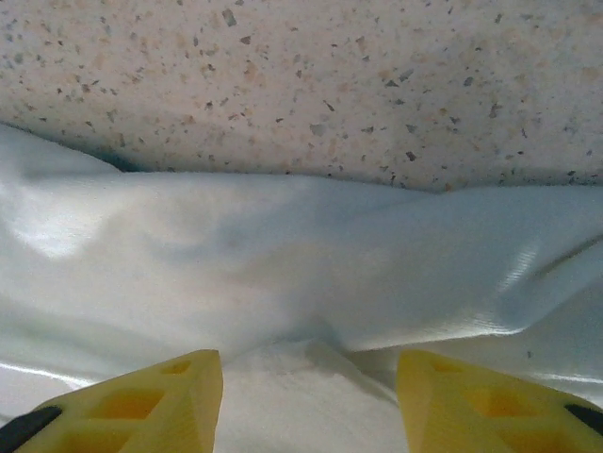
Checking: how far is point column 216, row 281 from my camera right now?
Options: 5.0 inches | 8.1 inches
5.0 inches
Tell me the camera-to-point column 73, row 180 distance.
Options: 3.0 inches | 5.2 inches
5.2 inches
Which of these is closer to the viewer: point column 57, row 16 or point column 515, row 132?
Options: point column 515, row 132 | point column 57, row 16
point column 515, row 132
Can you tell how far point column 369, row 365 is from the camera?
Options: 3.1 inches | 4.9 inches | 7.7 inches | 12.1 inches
4.9 inches
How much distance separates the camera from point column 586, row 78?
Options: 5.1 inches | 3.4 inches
3.4 inches
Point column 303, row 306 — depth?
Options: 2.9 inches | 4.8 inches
4.8 inches
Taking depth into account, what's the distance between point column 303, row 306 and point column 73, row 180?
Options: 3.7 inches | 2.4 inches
3.7 inches
